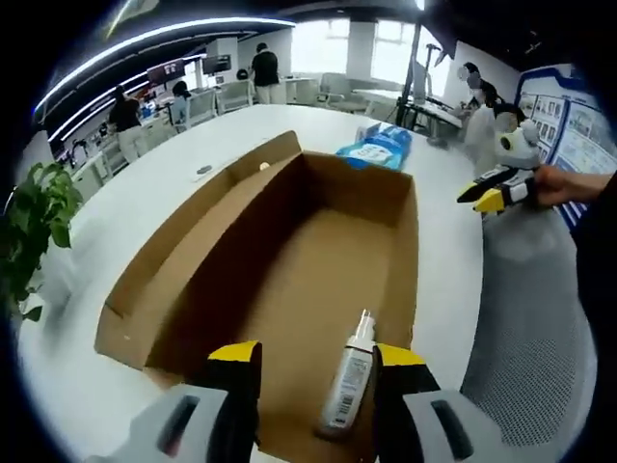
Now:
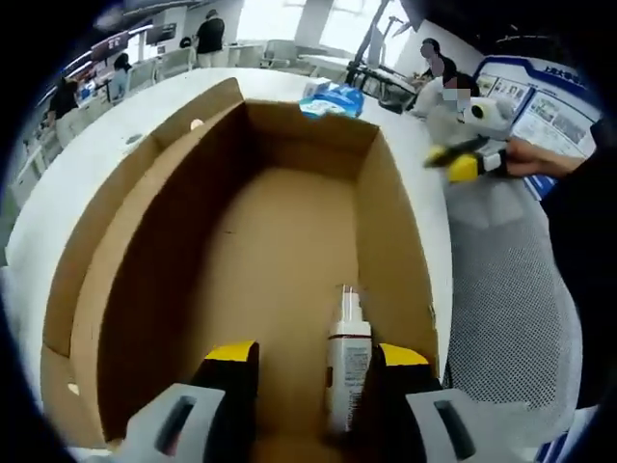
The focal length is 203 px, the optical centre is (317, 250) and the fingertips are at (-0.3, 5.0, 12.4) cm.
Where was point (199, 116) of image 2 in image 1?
[266, 160]
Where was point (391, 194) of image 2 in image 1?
[413, 235]
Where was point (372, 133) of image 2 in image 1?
[407, 183]
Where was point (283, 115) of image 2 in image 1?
[335, 166]
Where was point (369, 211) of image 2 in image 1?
[400, 250]
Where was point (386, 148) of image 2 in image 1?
[414, 196]
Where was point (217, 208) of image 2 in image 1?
[278, 242]
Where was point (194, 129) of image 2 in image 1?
[262, 170]
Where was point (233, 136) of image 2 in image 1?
[294, 180]
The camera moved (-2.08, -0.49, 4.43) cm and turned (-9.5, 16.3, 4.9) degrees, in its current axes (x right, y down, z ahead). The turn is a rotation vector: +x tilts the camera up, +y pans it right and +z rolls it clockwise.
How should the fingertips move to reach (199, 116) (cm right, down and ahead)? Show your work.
Match in image 1: (266, 160)
Lens distortion: too large to triangulate
Depth ~ 17.3 cm
Right of the camera ~ -14.2 cm
Down from the camera ~ -16.1 cm
Offset = (right, down, depth) - fingertips = (-14.2, -16.1, 17.3) - (-0.3, 5.0, 12.4) = (-13.9, -21.1, 4.9) cm
Would the fingertips close on that exact spot? no
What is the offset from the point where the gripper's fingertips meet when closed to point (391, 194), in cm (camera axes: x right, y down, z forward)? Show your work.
Match in image 1: (413, 235)
Lens distortion: too large to triangulate
Depth ~ 14.6 cm
Right of the camera ~ 5.8 cm
Down from the camera ~ -4.3 cm
Offset = (right, down, depth) - fingertips = (5.8, -4.3, 14.6) - (-0.3, 5.0, 12.4) = (6.1, -9.3, 2.2) cm
Would the fingertips close on that exact spot? no
